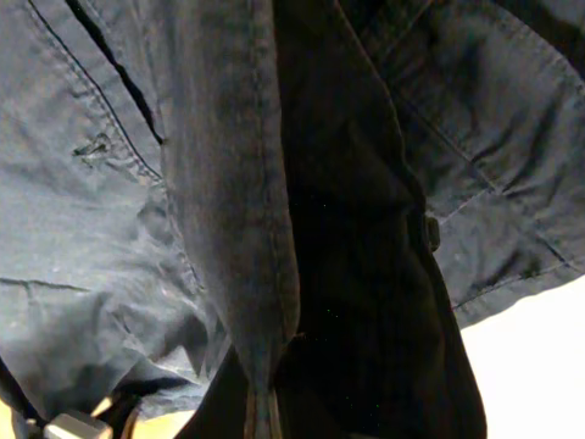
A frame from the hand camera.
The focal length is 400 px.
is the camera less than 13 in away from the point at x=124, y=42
Yes
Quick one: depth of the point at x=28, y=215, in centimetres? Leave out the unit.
22.6
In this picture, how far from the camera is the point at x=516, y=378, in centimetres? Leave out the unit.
22.9
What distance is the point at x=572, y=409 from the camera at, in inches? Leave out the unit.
9.1
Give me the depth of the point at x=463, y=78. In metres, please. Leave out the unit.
0.148
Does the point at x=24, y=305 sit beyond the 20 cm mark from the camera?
Yes
